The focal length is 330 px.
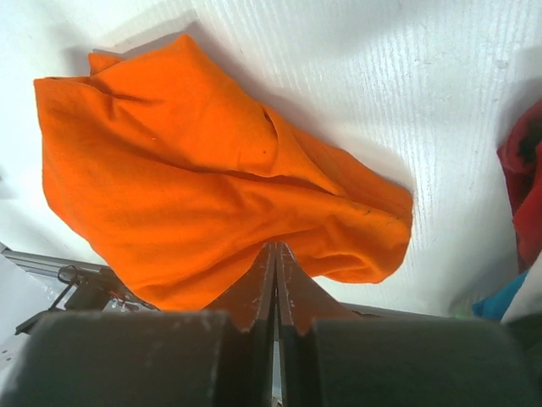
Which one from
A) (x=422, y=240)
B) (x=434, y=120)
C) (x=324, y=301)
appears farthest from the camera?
(x=422, y=240)

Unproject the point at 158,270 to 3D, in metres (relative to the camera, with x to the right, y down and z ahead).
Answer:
(-0.083, 0.046, 0.241)

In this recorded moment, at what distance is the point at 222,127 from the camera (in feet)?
0.658

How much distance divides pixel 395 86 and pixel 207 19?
10.7 centimetres

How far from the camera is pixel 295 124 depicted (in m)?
0.213

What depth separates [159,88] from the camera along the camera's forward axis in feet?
0.675

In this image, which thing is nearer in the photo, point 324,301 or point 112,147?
point 324,301

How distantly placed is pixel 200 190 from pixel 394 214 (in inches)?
5.23

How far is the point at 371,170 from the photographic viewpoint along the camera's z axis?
22.1 cm

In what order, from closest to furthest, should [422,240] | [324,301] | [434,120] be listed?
1. [324,301]
2. [434,120]
3. [422,240]

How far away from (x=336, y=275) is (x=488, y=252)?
0.113 meters

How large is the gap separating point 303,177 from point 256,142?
38mm

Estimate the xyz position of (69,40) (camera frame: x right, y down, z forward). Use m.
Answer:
(-0.137, -0.114, 0.222)

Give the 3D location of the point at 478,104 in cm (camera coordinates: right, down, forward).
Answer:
(10.5, -5.3, 16.6)

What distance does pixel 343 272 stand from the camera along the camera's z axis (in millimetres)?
246

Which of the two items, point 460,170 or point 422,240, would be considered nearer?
point 460,170

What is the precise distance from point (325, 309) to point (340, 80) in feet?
0.465

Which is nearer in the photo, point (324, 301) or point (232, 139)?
point (324, 301)

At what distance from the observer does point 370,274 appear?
0.778 ft

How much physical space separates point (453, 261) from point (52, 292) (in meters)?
0.973

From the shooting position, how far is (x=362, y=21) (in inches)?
6.12

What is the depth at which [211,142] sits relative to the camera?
212 mm

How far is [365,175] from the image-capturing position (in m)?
0.224
